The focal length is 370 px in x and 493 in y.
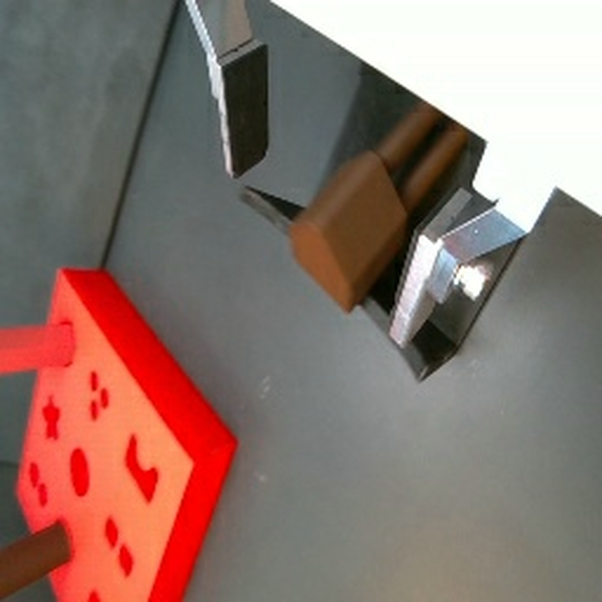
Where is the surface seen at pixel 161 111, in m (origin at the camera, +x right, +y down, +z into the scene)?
(-0.130, -0.141, 0.358)

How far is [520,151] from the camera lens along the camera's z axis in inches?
2.58

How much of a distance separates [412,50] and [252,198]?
13.8cm

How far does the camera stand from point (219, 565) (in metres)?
0.321

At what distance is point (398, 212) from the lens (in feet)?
0.558

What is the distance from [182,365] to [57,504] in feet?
0.608

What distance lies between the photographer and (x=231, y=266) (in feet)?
1.015

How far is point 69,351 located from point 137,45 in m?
0.228

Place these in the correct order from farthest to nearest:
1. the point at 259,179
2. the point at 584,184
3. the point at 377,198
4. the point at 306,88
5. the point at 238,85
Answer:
the point at 259,179
the point at 306,88
the point at 377,198
the point at 238,85
the point at 584,184

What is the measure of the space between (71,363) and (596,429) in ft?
1.345

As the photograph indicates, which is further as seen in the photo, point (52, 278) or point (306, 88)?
point (52, 278)

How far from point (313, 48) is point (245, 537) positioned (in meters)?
0.291

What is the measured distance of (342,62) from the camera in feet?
0.824

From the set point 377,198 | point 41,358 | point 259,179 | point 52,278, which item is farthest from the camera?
point 52,278

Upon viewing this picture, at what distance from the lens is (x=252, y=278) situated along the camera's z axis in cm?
29.7

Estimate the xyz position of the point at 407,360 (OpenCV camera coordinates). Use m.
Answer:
(0.049, 0.019, 0.160)

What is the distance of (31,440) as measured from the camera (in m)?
0.414

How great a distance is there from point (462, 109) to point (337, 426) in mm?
207

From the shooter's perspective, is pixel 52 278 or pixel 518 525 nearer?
pixel 518 525

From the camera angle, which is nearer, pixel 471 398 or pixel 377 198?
pixel 377 198

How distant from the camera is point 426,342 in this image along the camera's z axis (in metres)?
0.176

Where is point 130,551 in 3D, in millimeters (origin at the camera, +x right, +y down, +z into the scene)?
(-147, 167, 327)

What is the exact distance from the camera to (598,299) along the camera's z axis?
0.581ft
